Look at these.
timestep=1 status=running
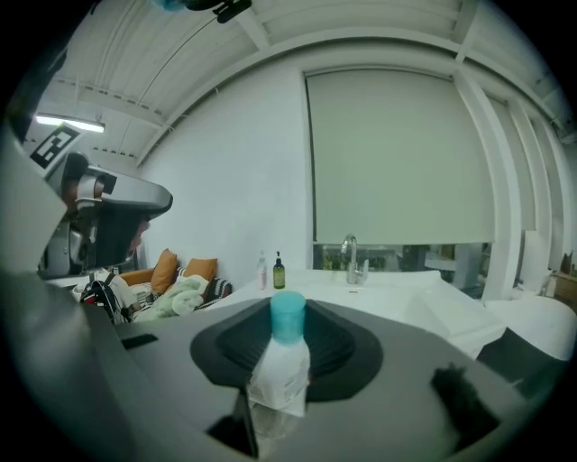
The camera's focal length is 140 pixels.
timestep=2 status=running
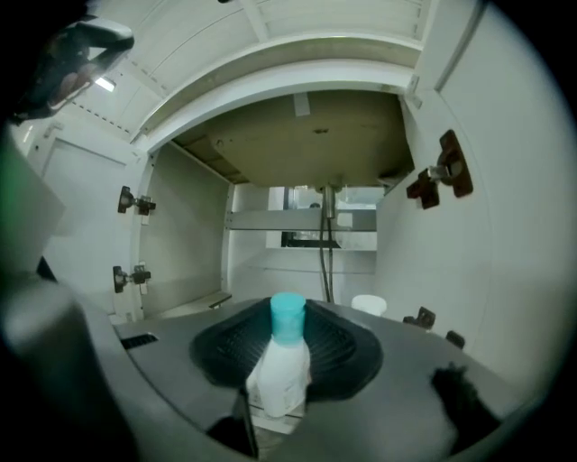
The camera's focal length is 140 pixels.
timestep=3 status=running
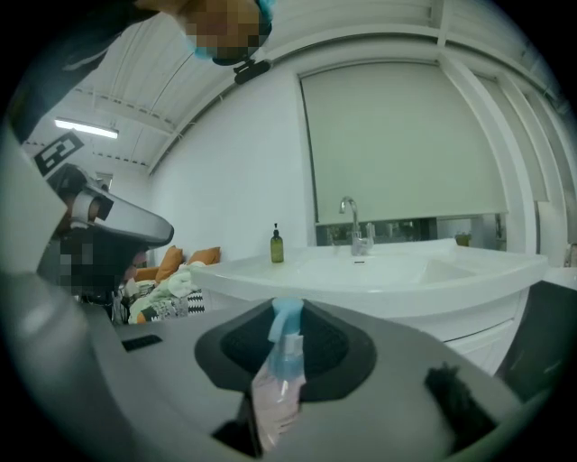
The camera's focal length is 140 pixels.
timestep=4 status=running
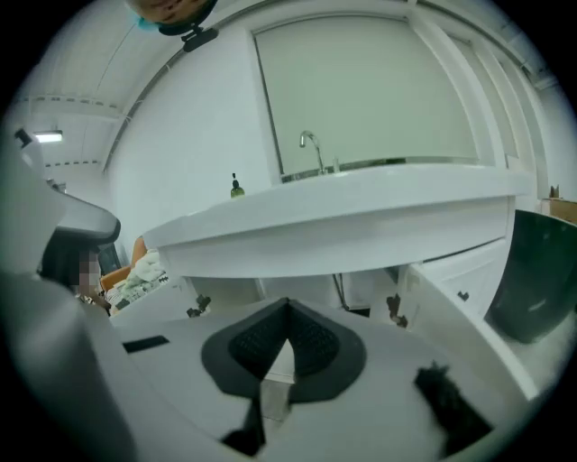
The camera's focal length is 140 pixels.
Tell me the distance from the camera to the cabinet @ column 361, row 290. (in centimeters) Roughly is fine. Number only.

71

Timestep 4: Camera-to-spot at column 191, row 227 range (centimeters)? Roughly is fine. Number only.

20

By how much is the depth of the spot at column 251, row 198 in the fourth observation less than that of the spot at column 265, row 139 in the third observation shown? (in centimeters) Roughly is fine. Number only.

72

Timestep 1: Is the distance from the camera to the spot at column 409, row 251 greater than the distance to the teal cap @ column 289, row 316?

Yes

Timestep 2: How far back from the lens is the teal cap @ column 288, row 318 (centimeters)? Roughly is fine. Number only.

9

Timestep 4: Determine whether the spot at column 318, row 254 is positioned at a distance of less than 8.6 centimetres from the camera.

No

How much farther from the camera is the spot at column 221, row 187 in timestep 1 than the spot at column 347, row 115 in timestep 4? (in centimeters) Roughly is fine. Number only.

36

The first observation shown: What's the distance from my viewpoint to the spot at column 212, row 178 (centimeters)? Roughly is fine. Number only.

103

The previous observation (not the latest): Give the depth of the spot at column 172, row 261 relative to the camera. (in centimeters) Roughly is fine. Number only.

118

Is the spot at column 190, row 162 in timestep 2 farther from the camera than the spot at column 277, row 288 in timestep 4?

No

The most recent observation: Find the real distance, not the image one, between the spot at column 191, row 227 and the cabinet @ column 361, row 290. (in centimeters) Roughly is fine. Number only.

84

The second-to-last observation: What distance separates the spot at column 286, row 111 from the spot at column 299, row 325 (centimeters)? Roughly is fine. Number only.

122

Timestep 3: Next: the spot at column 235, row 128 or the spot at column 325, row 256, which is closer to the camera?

spot at column 325, row 256

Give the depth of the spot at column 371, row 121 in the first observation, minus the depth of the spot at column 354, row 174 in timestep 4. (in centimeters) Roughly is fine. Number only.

60

